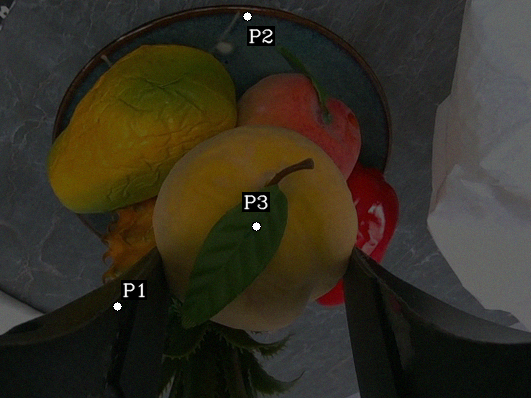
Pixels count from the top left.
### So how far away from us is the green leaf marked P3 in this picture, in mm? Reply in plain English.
About 108 mm.

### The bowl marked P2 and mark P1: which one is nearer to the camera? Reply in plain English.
Looks like mark P1.

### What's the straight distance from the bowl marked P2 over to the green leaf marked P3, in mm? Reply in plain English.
Just about 116 mm.

